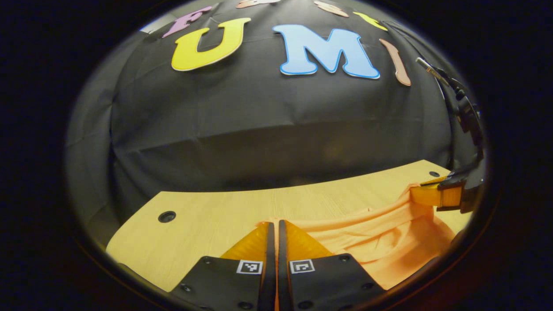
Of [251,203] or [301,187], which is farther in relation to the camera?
[301,187]

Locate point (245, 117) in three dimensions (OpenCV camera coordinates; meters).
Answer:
(-0.090, -0.126, 0.391)

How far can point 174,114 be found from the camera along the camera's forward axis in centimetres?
38.4

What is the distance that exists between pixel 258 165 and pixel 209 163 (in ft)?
0.529

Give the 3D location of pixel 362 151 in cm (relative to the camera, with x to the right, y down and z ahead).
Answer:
(28.6, -1.8, 41.0)

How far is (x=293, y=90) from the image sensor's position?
1.248 ft

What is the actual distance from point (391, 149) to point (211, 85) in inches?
27.02

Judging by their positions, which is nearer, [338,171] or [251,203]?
[251,203]

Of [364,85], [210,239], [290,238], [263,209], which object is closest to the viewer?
[290,238]

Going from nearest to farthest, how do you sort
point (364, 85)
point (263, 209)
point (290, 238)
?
point (290, 238) < point (263, 209) < point (364, 85)

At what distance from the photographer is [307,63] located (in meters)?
0.363

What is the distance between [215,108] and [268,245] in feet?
1.395

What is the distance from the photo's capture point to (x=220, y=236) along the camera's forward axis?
0.204 m

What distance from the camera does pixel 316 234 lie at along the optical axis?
17.7 cm

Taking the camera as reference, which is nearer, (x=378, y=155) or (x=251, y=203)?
(x=251, y=203)

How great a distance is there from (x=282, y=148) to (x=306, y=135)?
85mm

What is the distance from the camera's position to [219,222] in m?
0.247

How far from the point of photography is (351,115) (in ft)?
1.276

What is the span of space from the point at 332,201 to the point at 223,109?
412 millimetres

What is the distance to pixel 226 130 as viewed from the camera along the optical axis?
0.396 metres

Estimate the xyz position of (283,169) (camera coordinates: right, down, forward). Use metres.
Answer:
(0.020, 0.048, 0.418)

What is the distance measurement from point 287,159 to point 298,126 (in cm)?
11.3

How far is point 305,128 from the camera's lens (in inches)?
15.61
